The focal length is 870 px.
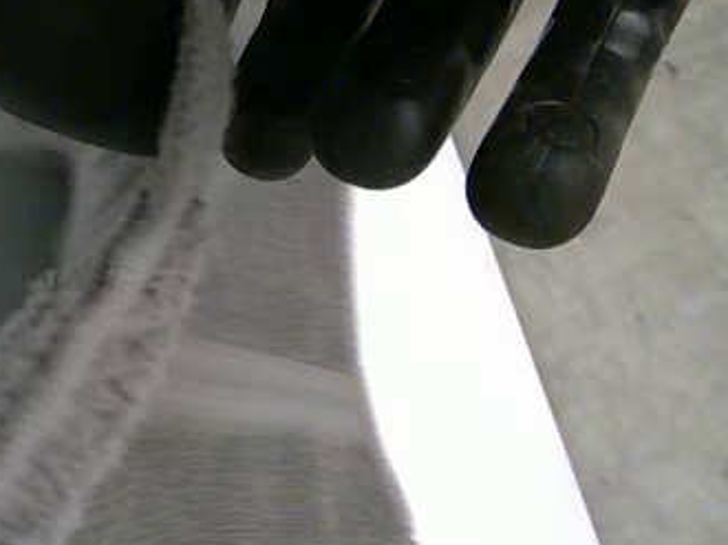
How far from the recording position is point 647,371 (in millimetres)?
654

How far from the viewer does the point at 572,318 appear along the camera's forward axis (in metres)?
0.677

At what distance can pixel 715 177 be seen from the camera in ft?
2.052

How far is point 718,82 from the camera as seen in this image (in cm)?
62.1

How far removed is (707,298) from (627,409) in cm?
9.8

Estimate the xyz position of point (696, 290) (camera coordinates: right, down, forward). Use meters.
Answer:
(0.229, 0.012, 0.636)

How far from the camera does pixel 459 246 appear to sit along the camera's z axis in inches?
25.94

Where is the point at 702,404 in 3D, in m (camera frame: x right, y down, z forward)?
(0.234, 0.092, 0.638)

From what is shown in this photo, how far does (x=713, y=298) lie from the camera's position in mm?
631

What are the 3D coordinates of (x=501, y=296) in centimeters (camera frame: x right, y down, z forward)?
(10.4, 1.8, 68.6)

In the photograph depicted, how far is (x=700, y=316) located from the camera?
2.084 ft

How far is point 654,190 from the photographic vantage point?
644 millimetres

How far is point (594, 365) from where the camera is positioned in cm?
67.2
